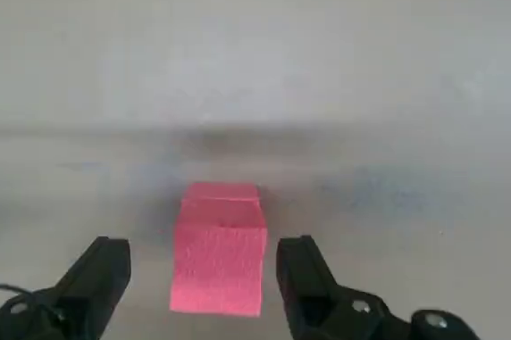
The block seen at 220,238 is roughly 5.7 cm across.
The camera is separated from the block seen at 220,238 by 21.9 cm.
